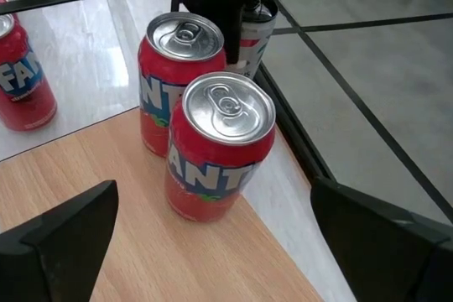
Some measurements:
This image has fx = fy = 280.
Starting your eye at the red Fanta can at (180, 50) in the image and moving it to the white can at (260, 13), does your gaze move right or left?
Options: left | right
right
Hauling the white can at (260, 13) over to the red Fanta can at (180, 50), which side of the white can at (260, 13) is the trailing side, left or right?
Options: left | right
right
